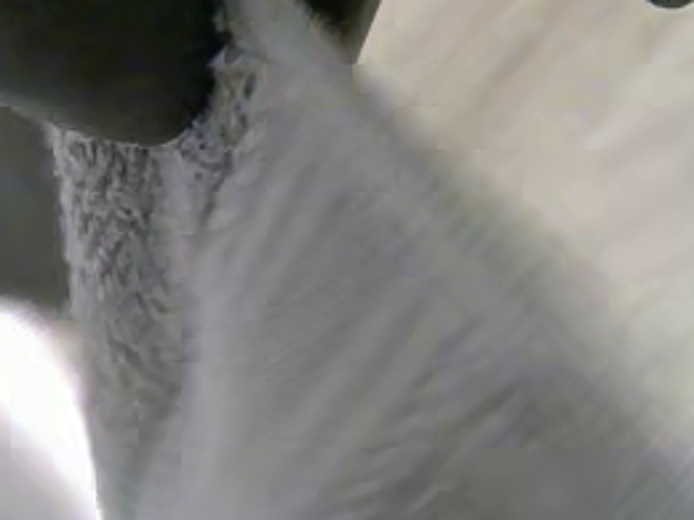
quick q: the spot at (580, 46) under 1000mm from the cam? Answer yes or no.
Yes.
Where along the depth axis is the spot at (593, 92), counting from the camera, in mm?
624mm.
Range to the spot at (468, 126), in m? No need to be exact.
0.65m.
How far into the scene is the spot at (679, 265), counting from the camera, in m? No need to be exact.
0.59m.
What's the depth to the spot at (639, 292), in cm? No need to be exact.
60cm.
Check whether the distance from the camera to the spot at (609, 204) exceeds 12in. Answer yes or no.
Yes.
